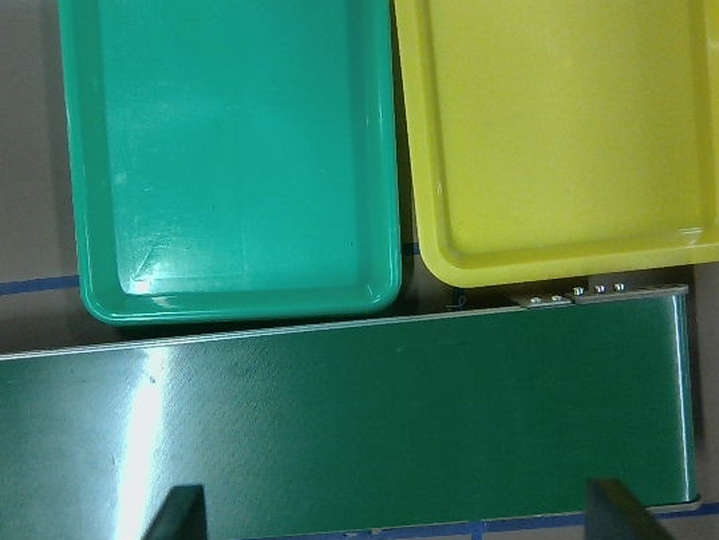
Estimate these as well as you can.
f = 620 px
Depth ordering question: pixel (324, 292) in front of pixel (655, 532) relative to the camera? True or false?
false

Tell me how far it is between pixel (439, 79) and pixel (74, 34). (Unit: m)
0.285 m

If I'm looking through this camera, how far away is pixel (265, 275) (m)?
0.506 m

Tell me how far into the scene pixel (188, 38) sits, measured from the camera. (Unit: m)
0.490 m

Need depth of pixel (74, 34) from the camera. (Unit: m)
0.475 m

What's the camera depth reading for pixel (679, 440) (m)?
0.445 m

Pixel (655, 532) to pixel (324, 292), how far (m)?
0.393 m

